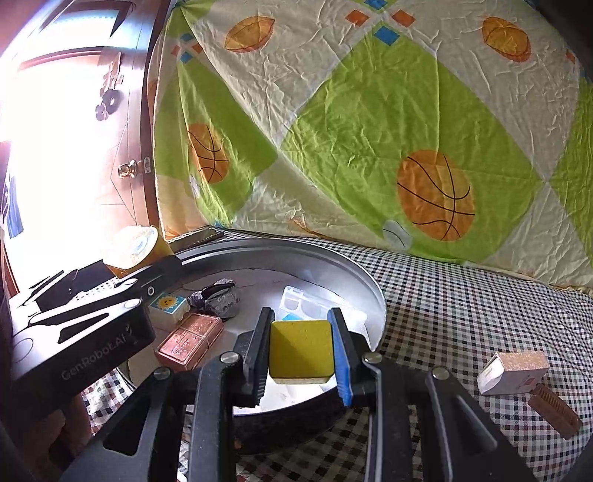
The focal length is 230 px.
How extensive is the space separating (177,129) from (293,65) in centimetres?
37.7

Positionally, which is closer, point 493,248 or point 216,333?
point 216,333

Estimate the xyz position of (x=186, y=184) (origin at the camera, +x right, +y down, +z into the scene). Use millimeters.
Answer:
(-323, -204, 577)

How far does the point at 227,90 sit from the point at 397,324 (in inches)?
23.04

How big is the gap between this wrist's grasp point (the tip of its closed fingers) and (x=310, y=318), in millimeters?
76

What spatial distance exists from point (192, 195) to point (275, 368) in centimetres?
61.8

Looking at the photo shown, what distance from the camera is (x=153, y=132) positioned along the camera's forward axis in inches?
19.76

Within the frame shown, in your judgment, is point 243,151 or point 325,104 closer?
point 325,104

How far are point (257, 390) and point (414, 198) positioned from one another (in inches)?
15.15

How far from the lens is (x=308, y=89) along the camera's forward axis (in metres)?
0.345

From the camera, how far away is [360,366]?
72mm

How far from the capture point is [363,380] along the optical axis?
0.068 metres

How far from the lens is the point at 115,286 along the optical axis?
3.39 inches

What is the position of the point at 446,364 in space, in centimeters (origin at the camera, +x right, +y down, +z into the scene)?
(15.2, 11.2, 17.8)

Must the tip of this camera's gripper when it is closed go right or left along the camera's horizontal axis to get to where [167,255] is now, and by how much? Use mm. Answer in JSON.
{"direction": "left", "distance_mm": 88}

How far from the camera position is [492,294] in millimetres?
273

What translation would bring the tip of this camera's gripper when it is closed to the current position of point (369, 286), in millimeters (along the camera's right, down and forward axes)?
(70, -6, 92)

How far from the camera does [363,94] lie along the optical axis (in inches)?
12.22

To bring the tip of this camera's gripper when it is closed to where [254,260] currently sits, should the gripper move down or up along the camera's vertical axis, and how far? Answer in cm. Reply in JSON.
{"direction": "up", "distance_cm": 2.9}

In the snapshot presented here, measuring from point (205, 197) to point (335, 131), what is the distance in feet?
1.207

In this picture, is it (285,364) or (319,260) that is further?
(319,260)

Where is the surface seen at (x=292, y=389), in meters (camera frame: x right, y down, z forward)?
(-0.004, 0.096, 0.144)

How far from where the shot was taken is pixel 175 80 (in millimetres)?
442

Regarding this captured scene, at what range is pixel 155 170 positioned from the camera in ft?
1.798

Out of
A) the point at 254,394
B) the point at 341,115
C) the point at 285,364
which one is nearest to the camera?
the point at 254,394

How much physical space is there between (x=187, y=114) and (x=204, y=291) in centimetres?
50.1

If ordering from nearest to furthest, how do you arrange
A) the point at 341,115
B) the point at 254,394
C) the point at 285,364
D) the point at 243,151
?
the point at 254,394 < the point at 285,364 < the point at 341,115 < the point at 243,151
